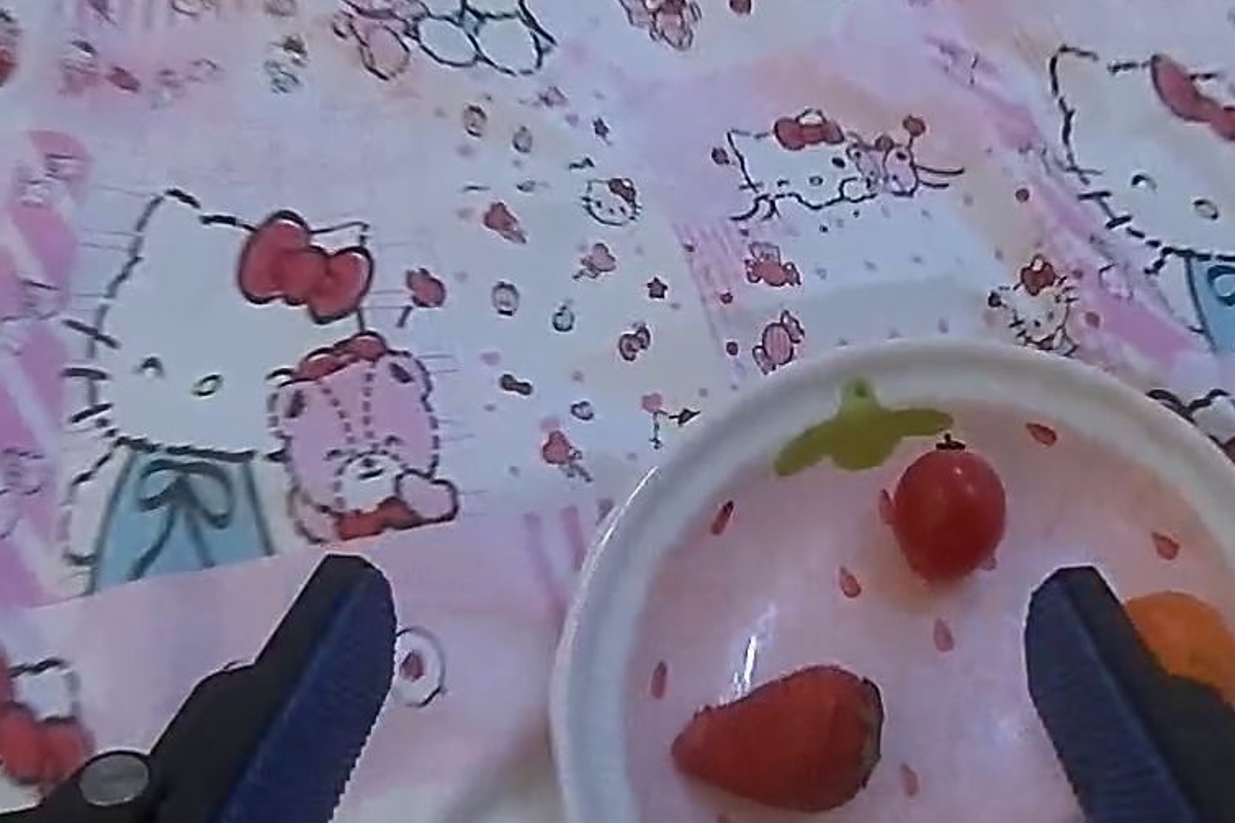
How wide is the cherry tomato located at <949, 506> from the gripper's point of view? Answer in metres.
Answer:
0.031 metres
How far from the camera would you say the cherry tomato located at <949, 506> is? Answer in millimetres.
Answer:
245 millimetres
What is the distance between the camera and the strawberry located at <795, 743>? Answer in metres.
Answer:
0.205 metres
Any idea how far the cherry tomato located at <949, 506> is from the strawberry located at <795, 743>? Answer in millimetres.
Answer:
74 millimetres
